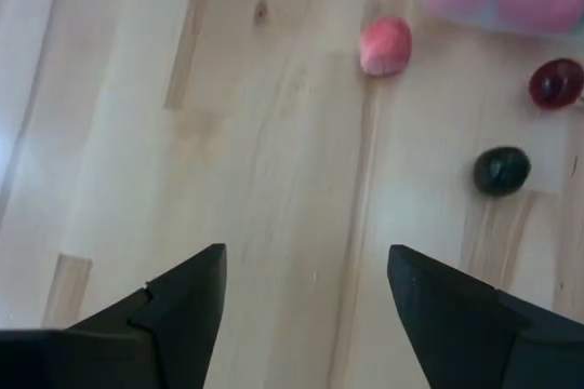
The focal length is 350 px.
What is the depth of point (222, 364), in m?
0.185
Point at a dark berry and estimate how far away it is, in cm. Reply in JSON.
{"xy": [500, 171], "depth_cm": 16.3}
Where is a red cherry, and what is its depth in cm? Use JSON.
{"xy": [557, 82], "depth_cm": 16.4}
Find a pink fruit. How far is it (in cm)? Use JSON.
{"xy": [385, 45], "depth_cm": 17.5}
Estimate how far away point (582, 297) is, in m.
0.167
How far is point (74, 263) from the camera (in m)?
0.204
